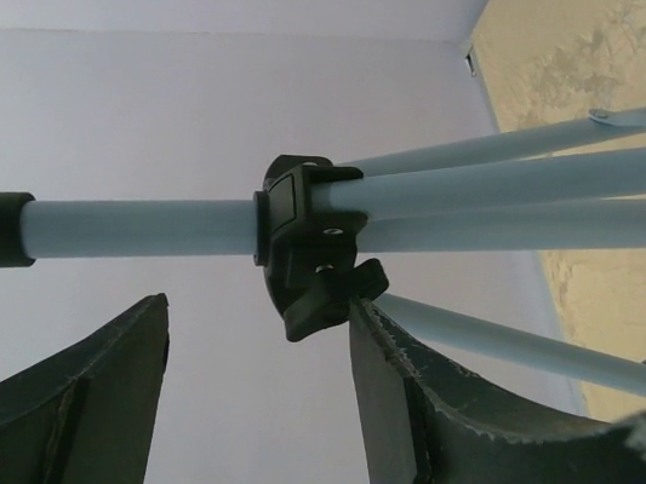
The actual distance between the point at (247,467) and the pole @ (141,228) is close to 14.2 in.
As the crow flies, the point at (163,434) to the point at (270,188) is 14.8 in.
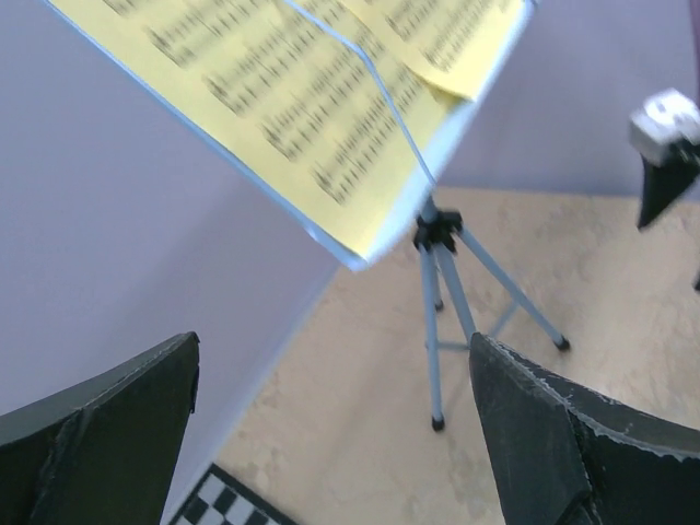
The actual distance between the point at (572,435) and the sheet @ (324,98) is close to 11.1 in.
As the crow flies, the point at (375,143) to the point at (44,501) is 11.4 in.
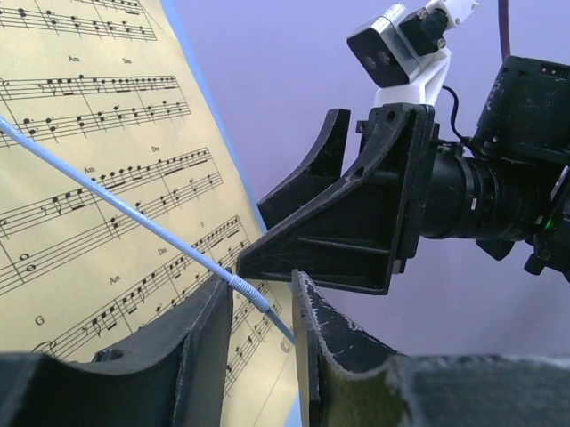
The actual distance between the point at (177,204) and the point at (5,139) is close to 3.0 in.
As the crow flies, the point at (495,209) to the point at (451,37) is 12.1 in.
